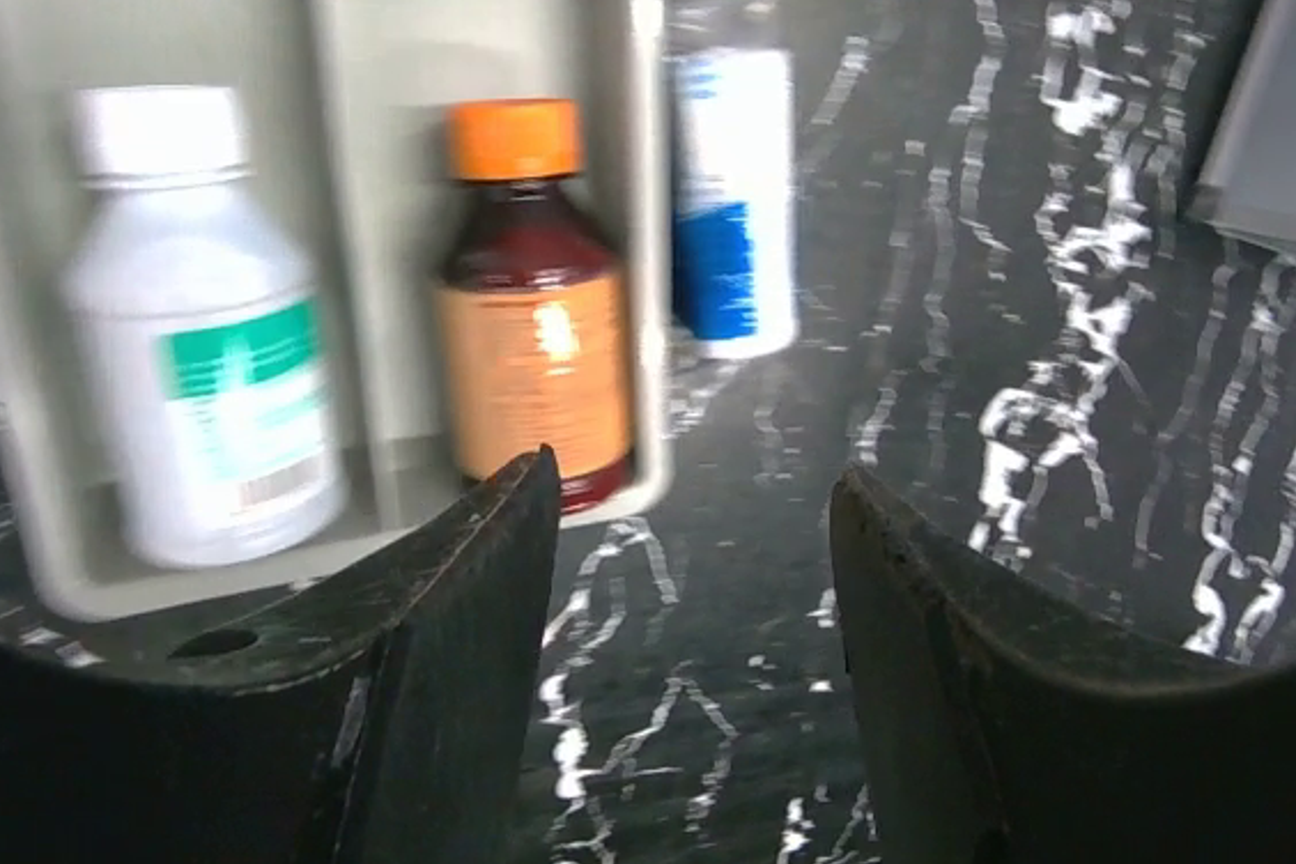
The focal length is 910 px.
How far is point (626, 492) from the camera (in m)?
0.24
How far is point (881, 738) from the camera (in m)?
0.10
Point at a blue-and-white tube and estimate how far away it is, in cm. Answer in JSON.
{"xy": [734, 201], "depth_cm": 23.3}
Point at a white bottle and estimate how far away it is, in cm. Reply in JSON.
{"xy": [201, 332], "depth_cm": 17.8}
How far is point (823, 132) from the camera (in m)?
0.27
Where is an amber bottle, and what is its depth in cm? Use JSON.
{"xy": [529, 338], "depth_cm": 20.7}
